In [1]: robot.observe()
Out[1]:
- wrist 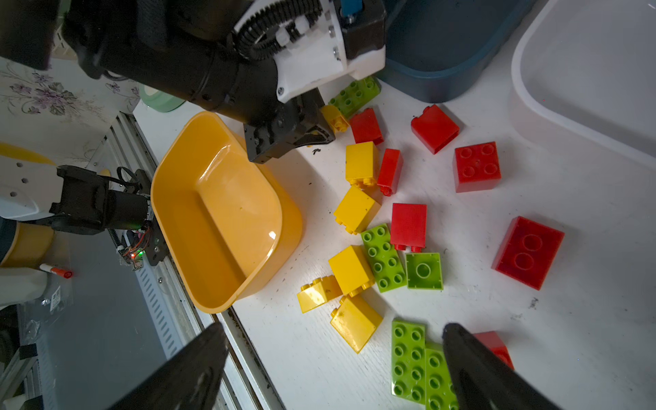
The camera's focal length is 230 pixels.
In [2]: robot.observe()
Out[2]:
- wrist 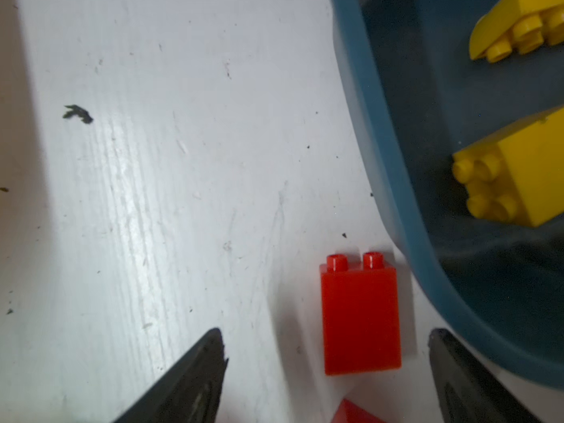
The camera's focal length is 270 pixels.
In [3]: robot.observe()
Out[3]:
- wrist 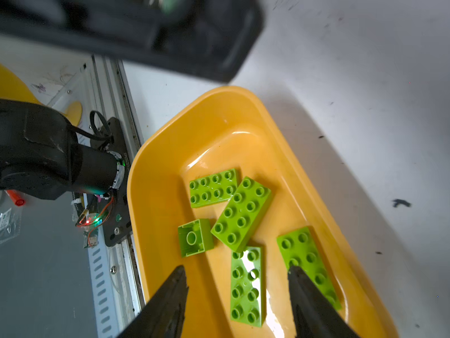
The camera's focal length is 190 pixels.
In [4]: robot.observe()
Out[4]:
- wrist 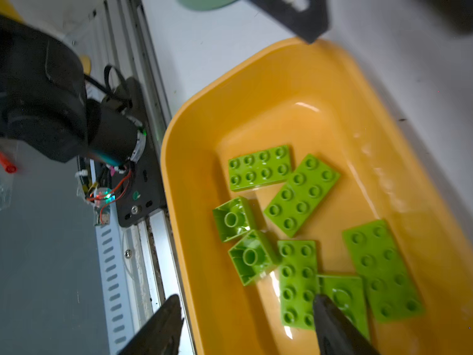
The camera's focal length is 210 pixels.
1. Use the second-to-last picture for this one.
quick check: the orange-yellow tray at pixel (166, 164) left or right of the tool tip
left
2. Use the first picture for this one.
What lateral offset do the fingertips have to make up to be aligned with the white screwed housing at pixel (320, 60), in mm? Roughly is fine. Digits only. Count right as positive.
-8
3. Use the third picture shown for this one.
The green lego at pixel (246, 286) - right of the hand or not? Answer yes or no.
yes
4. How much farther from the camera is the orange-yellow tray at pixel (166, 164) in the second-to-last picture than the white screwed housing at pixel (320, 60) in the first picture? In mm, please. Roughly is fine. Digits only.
58
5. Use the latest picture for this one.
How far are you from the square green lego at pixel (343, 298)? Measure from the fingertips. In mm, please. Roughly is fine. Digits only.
102
